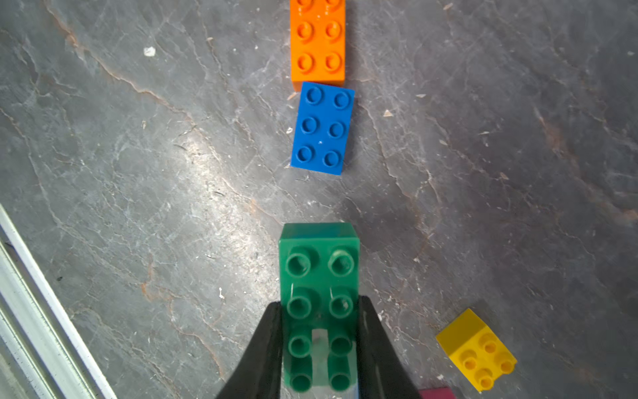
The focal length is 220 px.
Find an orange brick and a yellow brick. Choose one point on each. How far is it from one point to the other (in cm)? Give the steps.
Orange brick: pixel (317, 17), depth ≈ 12.9 cm
Yellow brick: pixel (475, 349), depth ≈ 14.5 cm
Offset in the image plane ≈ 21.6 cm
Depth offset = 14.5 − 12.9 = 1.6 cm
Total distance = √(offset in the image plane² + depth offset²) = √(21.6² + 1.6²) = 21.7 cm
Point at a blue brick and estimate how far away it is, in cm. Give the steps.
Location: (322, 128)
Edge pixels: (296, 124), (348, 132)
Size in pixels = √((348 − 296)² + (132 − 124)²) = 53 px
Actual size ≈ 3.2 cm
Distance from the camera = focal length × actual size ÷ size in pixels = 220 × 3.2 ÷ 53 = 13.3 cm
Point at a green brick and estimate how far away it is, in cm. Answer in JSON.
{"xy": [317, 247], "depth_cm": 8.6}
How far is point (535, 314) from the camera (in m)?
0.16
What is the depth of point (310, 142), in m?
0.14
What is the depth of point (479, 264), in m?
0.16
